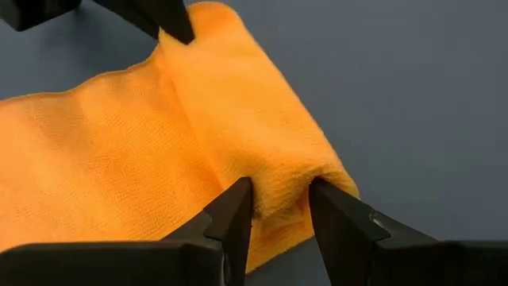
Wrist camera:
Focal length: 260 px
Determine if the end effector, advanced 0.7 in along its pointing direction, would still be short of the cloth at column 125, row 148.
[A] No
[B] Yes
[B]
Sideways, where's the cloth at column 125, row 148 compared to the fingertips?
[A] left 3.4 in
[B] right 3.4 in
[A]
